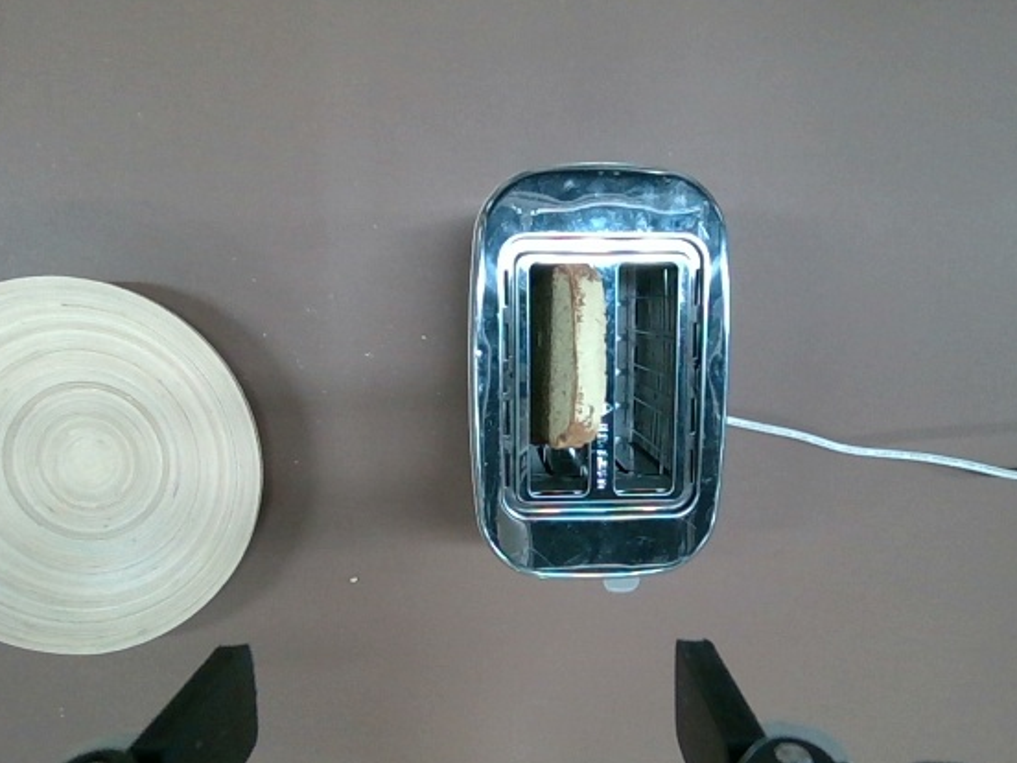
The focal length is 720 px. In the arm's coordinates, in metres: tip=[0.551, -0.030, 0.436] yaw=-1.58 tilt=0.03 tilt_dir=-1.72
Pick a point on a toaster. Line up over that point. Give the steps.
Toaster: at (599, 373)
Where the gripper would land: (477, 441)
Gap right in the image ≈ 0.073 m
Gap up in the image ≈ 0.041 m
Image right, in the arm's axes = (cos(yaw), sin(yaw)) = (cos(-1.58), sin(-1.58)) = (-0.009, -1.000)
Image up, in the arm's axes = (-sin(yaw), cos(yaw)) = (1.000, -0.009)
Move = gap right × image right + gap up × image up = 0.073 × (-0.009, -1.000) + 0.041 × (1.000, -0.009) = (0.040, -0.073) m
Goal = tip + move = (0.551, -0.030) + (0.040, -0.073) = (0.591, -0.103) m
Length of the move = √(0.040² + (-0.073)²) = 0.083 m
Lined up already (within 0.02 m)? 0.083 ≥ 0.02, so no
